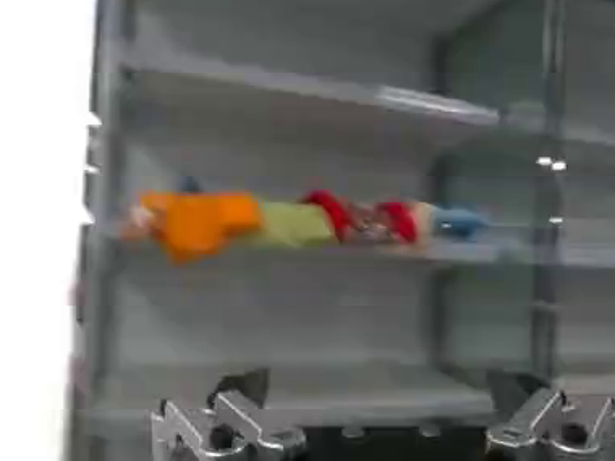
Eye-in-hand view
Q1. From where the camera is, is the spot at (525, 18) the more distant one compared to the spot at (593, 374)? Reply YES or NO.
A1. NO

Q2. how far is it the spot at (562, 112) to the spot at (525, 18)
Tell me briefly.
A2. Roughly 0.26 m in a straight line.

Q3. Report the depth value at the spot at (271, 157). Answer in a sentence.
A3. I'd estimate 1.51 m.

Q4. Check: the spot at (305, 222) nearer than 3 m to camera? Reply YES or NO.
A4. YES

